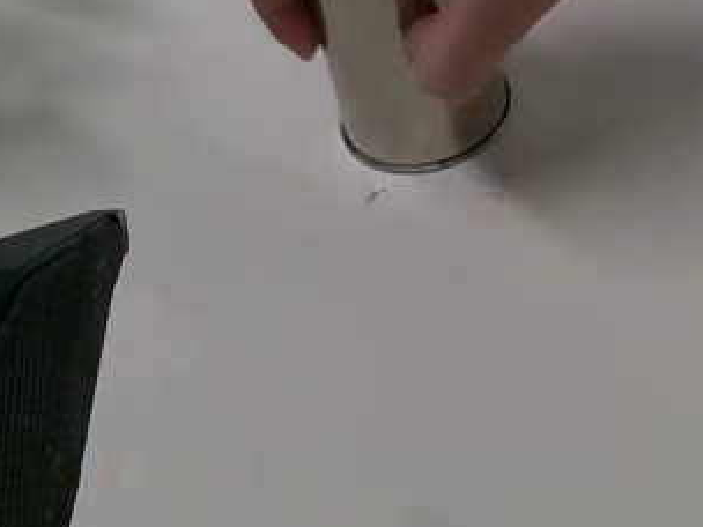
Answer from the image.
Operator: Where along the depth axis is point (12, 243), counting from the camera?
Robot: Depth: 8.6 centimetres.
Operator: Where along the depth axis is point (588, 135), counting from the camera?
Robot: Depth: 28.4 centimetres.
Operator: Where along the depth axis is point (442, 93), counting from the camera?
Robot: Depth: 24.2 centimetres.
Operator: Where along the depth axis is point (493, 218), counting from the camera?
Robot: Depth: 27.5 centimetres.
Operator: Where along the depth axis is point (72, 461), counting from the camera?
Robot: Depth: 8.6 centimetres.
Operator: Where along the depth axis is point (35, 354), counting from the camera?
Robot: Depth: 7.7 centimetres.
